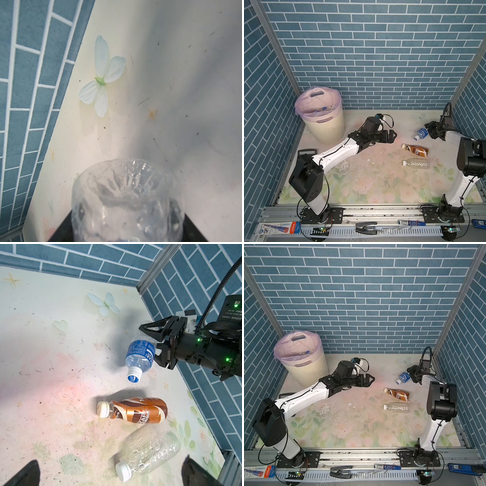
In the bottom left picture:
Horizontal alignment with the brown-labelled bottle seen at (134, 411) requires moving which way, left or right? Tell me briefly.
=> The brown-labelled bottle seen at (134, 411)? right.
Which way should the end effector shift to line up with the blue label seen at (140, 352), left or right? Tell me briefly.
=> Right, I think.
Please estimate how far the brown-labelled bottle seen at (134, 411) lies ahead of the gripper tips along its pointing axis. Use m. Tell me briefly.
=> 0.194 m in the pointing direction.
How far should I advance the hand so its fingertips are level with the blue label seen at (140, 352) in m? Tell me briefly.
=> Something like 0.254 m.
